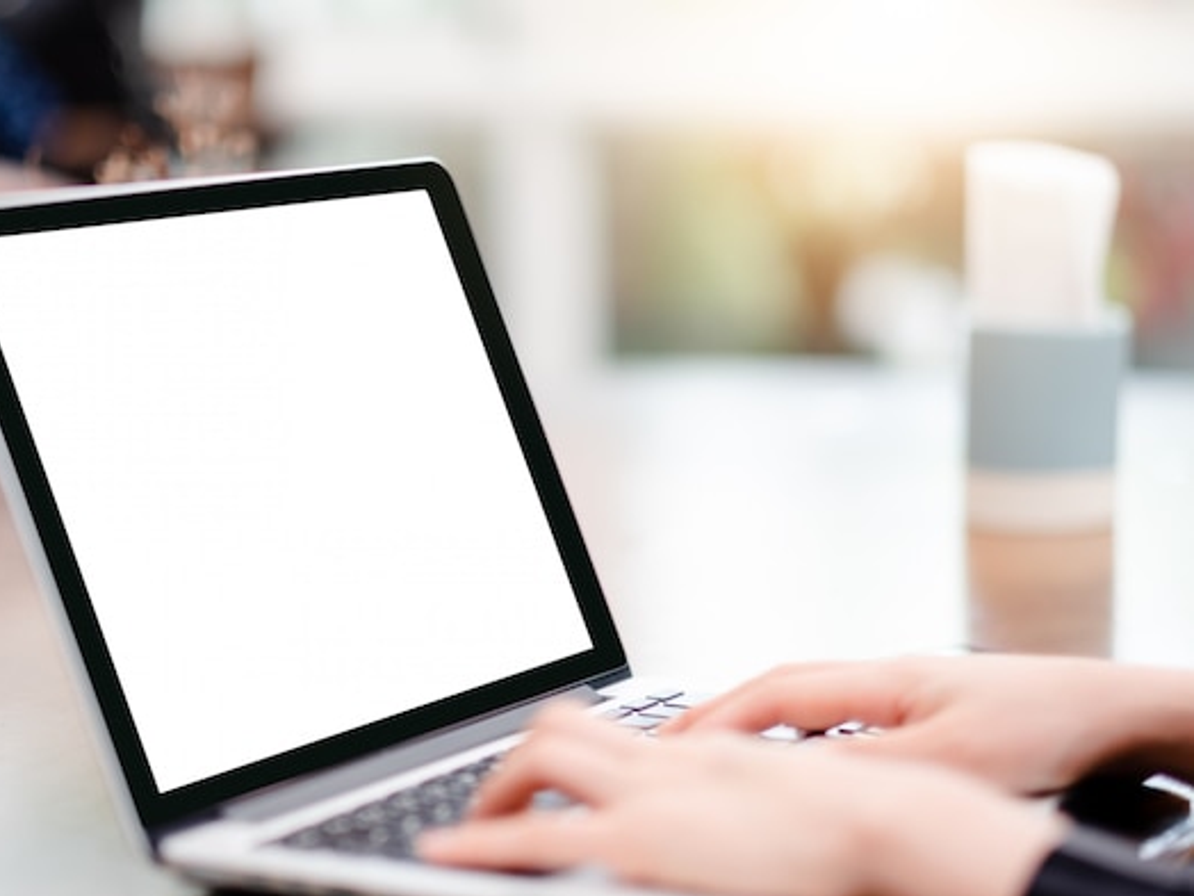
[request] Let me know the depth of the white blank laptop screen seen at (279, 470). [cm] Reply in plain English.
[reply] The camera is 110.4 centimetres from the white blank laptop screen seen at (279, 470).
[request] Report the point-to-point distance between the gray cup sleeve seen at (1044, 395) and the white blank laptop screen seen at (279, 470). [cm] Reply in plain English.
[reply] Straight line: 58.9 centimetres.
[request] the gray cup sleeve seen at (1044, 395), width
[cm] Reply in plain English.
[reply] 8.4 centimetres, roughly.
